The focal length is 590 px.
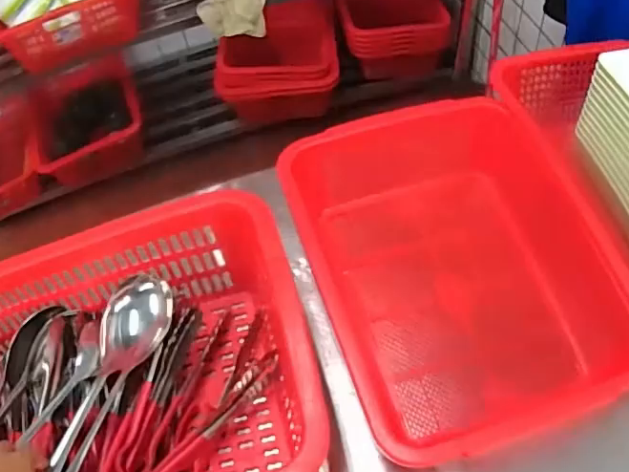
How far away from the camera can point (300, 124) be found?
2.062 metres

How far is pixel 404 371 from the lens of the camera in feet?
2.112

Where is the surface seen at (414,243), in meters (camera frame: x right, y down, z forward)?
(0.126, 0.008, 0.737)

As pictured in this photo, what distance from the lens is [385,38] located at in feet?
6.078

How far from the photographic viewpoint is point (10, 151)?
2.038 metres

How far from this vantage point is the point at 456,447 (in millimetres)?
491

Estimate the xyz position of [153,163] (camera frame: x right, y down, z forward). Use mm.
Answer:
(-532, -256, 1916)

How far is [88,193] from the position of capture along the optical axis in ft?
6.302

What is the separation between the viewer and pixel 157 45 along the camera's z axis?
1.961 metres

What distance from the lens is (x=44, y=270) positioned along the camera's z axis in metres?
0.603

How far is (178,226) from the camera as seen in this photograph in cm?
61.4
